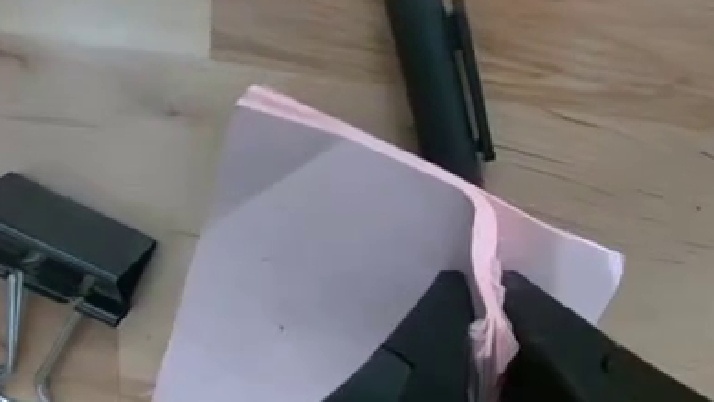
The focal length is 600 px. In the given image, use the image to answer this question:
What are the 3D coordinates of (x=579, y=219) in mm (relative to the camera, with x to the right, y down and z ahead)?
(44, 4, 114)

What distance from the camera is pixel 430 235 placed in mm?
116

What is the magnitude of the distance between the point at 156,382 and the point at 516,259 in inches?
3.29

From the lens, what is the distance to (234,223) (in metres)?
0.124

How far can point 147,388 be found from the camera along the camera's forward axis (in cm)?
13.9

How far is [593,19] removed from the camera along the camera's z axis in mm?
103

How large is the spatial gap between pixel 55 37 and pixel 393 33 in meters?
0.064

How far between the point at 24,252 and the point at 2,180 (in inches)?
0.58

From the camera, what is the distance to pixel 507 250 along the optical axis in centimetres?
11.5

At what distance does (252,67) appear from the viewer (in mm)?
115

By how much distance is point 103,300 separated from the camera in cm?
12.9

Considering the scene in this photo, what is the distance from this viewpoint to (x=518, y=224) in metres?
0.114

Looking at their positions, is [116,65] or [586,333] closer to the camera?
[586,333]

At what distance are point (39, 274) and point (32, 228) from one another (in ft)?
0.036

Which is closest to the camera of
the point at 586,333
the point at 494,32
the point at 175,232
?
the point at 586,333

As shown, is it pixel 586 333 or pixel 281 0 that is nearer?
pixel 586 333

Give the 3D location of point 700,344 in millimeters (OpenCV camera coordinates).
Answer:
(73, 31, 118)

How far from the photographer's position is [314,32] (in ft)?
0.364

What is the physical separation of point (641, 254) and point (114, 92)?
0.355ft

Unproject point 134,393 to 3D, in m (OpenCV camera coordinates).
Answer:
(-0.049, 0.043, 0.140)

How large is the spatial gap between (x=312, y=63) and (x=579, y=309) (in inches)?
2.81

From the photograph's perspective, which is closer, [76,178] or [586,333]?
[586,333]

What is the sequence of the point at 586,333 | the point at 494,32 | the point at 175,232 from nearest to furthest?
the point at 586,333 < the point at 494,32 < the point at 175,232
